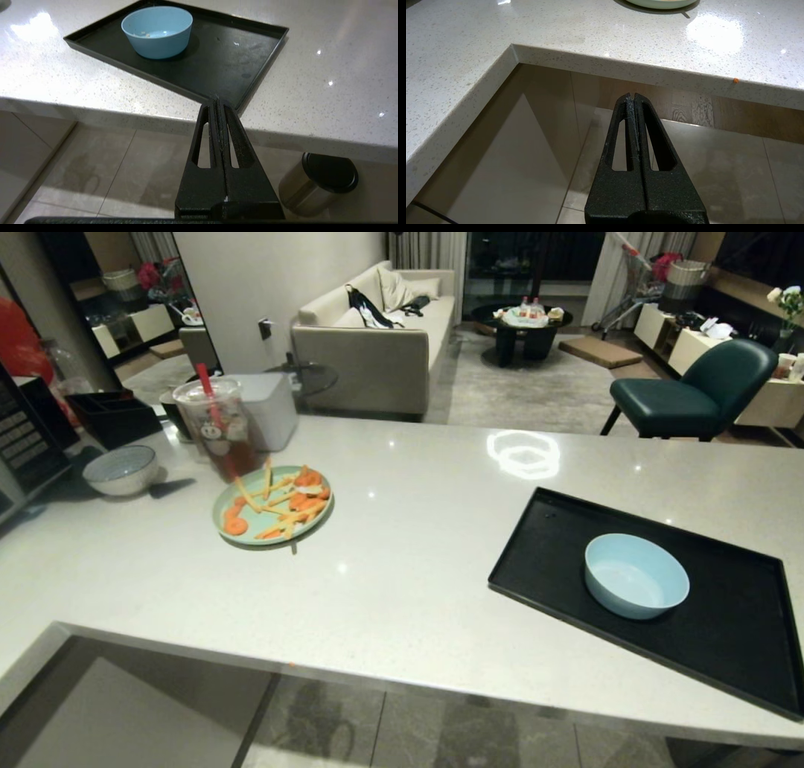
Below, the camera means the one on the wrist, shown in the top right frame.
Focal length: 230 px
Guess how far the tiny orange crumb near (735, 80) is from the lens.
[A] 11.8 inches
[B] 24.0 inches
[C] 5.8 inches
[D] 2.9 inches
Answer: A
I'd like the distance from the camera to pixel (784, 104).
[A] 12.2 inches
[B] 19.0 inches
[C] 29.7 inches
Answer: A
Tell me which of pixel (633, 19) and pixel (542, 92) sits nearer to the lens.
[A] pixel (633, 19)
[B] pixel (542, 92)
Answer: A
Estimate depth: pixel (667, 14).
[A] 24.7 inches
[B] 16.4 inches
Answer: B
